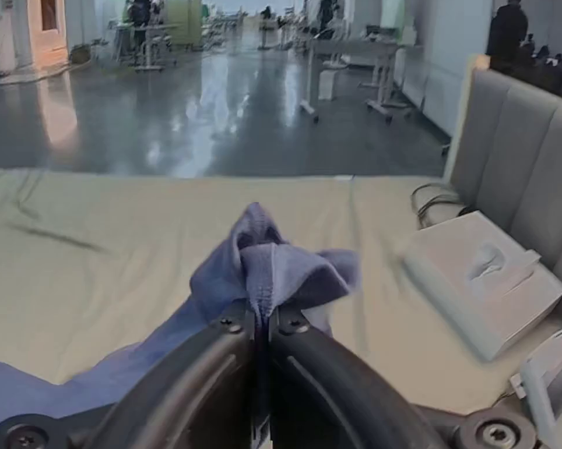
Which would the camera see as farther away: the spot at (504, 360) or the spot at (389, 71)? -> spot at (389, 71)
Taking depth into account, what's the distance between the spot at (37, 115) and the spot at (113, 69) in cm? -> 264
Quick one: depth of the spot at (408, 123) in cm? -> 306
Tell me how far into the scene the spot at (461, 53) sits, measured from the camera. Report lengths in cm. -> 228
